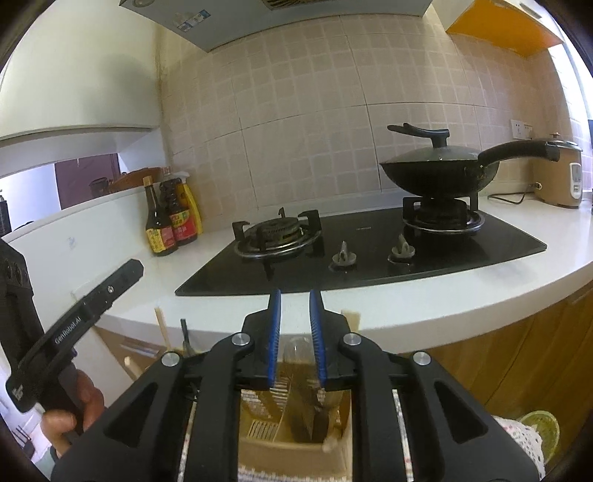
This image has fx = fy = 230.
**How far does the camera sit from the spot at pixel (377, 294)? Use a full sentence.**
Measured from the camera, the spot at pixel (377, 294) is 11.0 inches away.

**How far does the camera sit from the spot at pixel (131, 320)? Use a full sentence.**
Measured from the camera, the spot at pixel (131, 320) is 12.3 inches away.

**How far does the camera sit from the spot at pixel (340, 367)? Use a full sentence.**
Measured from the camera, the spot at pixel (340, 367) is 2.7 inches away.

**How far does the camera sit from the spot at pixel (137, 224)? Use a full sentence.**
Measured from the camera, the spot at pixel (137, 224) is 25.5 inches away.

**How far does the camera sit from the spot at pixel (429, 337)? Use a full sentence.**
Measured from the camera, the spot at pixel (429, 337) is 8.5 inches away.

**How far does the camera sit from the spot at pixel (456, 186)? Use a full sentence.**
Measured from the camera, the spot at pixel (456, 186) is 13.8 inches away.

